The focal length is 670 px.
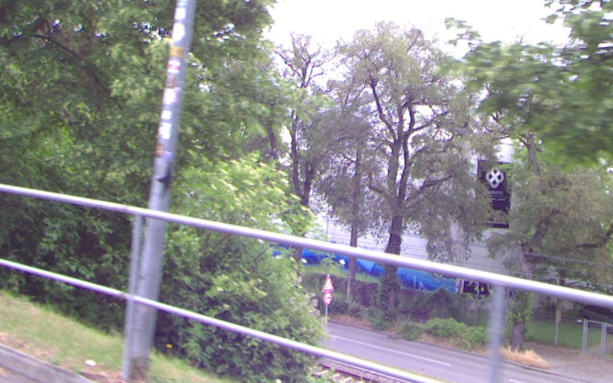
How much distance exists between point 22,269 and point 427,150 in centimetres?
2839

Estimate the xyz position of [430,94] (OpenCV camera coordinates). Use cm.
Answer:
(669, -500, 3559)

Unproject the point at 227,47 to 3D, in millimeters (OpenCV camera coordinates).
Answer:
(-912, -1622, 7868)

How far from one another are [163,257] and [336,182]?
114 feet

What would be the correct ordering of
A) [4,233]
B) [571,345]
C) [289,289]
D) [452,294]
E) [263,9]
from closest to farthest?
[263,9] < [4,233] < [289,289] < [571,345] < [452,294]

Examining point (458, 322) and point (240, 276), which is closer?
point (240, 276)

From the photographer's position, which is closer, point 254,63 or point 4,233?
point 254,63

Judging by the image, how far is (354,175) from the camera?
3844 centimetres

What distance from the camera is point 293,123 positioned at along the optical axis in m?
7.41

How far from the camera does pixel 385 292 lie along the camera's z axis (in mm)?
39572

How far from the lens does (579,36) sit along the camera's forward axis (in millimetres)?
4265

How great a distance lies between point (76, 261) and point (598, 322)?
41362 millimetres

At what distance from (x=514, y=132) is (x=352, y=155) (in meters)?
32.5

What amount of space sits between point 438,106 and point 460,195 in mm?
5014

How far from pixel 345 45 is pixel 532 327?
1975 centimetres

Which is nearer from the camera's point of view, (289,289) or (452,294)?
(289,289)

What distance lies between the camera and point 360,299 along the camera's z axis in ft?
153

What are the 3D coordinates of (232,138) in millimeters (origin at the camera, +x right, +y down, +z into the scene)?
(-857, -599, 7946)

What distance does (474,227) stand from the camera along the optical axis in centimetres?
4071

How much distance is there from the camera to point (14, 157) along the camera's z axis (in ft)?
29.0

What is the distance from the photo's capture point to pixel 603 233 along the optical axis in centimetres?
3263

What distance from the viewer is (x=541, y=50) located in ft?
14.6

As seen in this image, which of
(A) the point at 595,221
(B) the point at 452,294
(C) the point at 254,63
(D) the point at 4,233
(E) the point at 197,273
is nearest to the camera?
(C) the point at 254,63
